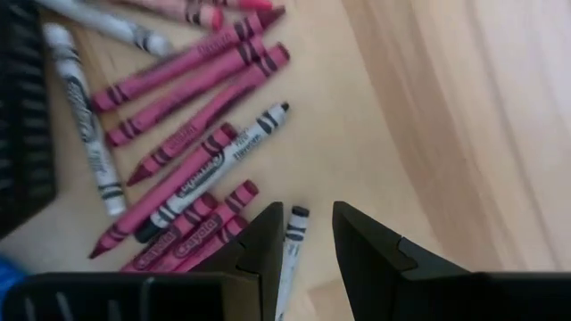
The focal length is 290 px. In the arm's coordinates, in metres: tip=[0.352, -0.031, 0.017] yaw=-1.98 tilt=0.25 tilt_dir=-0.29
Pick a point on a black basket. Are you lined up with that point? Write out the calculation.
Black basket: pixel (27, 151)
Where the gripper would land: (309, 196)
Offset right in the image ~ -0.111 m
Offset up in the image ~ 0.022 m
Image right, in the arm's axes = (cos(yaw), sin(yaw)) = (cos(-1.98), sin(-1.98)) = (-0.398, -0.917)
Image up, in the arm's axes = (-sin(yaw), cos(yaw)) = (0.917, -0.398)
Move = offset right * image right + offset up * image up = -0.111 * (-0.398, -0.917) + 0.022 * (0.917, -0.398) = (0.064, 0.093) m
New position = tip + move = (0.352, -0.031) + (0.064, 0.093) = (0.416, 0.062) m
Distance to move = sqrt(0.064**2 + 0.093**2) = 0.113 m
Lined up (within 0.02 m)? 0.113 >= 0.02, so no
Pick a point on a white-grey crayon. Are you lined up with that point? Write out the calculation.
White-grey crayon: pixel (111, 25)
Where the gripper would land: (309, 196)
Offset right in the image ~ -0.083 m
Offset up in the image ~ 0.074 m
Image right, in the arm's axes = (cos(yaw), sin(yaw)) = (cos(-1.98), sin(-1.98)) = (-0.398, -0.917)
Image up, in the arm's axes = (-sin(yaw), cos(yaw)) = (0.917, -0.398)
Move = offset right * image right + offset up * image up = -0.083 * (-0.398, -0.917) + 0.074 * (0.917, -0.398) = (0.101, 0.047) m
New position = tip + move = (0.352, -0.031) + (0.101, 0.047) = (0.453, 0.016) m
Distance to move = sqrt(0.101**2 + 0.047**2) = 0.111 m
Lined up (within 0.02 m)? 0.111 >= 0.02, so no
